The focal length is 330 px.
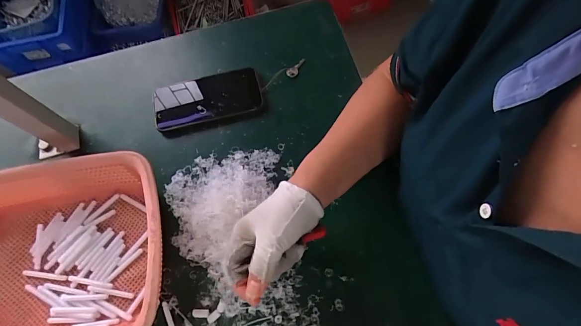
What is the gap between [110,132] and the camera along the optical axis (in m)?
0.480

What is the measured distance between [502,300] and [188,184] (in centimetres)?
36.8

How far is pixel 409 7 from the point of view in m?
1.386

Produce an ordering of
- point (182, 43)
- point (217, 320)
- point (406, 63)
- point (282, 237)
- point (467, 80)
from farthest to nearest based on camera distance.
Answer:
point (182, 43)
point (217, 320)
point (406, 63)
point (282, 237)
point (467, 80)

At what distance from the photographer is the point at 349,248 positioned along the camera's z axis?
0.405m

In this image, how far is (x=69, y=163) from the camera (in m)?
0.390

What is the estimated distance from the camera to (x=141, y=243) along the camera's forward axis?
1.376ft

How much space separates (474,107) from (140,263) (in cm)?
40.9

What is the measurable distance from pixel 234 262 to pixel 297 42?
13.36 inches

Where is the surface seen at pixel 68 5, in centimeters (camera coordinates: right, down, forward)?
(-72.8, -51.6, 106.6)

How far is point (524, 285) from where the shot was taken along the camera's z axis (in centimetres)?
22.2

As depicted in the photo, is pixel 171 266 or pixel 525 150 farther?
pixel 171 266

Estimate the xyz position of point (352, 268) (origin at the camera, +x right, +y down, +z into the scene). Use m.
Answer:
(0.076, 0.130, 0.401)

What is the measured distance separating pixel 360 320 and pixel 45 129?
0.465m

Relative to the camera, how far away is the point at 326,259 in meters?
0.407

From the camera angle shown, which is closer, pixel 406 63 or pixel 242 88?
pixel 406 63

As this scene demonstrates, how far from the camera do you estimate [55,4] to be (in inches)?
42.36

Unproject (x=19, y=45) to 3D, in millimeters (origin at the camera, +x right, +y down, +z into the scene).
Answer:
(-880, -381, 1057)

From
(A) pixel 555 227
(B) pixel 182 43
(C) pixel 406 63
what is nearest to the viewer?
(A) pixel 555 227

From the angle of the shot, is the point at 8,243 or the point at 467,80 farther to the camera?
the point at 8,243

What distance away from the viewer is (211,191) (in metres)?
0.429

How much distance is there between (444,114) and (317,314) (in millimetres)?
267

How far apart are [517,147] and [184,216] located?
1.195 feet
